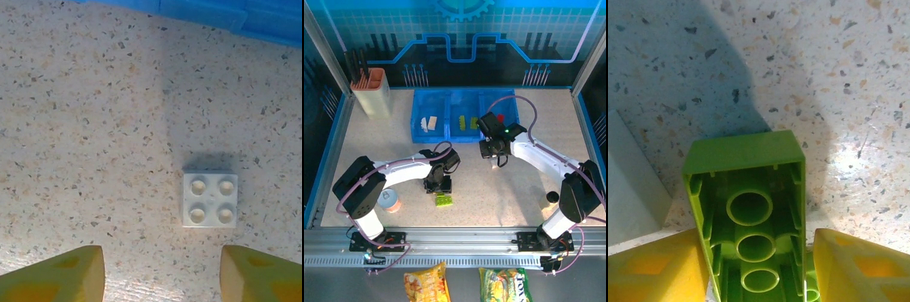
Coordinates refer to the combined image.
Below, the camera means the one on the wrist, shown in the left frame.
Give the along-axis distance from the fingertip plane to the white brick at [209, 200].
approximately 3.5 in
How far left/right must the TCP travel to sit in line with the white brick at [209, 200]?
right by 1.1 in
